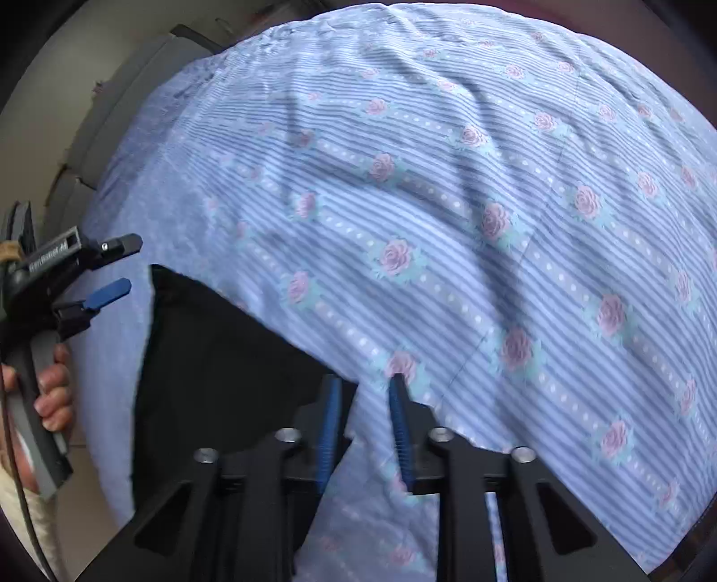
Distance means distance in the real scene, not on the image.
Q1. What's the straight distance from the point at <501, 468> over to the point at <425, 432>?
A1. 27 mm

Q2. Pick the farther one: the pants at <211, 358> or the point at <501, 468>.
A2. the pants at <211, 358>

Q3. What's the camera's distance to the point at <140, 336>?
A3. 300 mm

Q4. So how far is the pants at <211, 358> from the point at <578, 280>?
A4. 268 mm

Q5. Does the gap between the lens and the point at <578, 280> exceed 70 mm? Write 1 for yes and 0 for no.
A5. 1

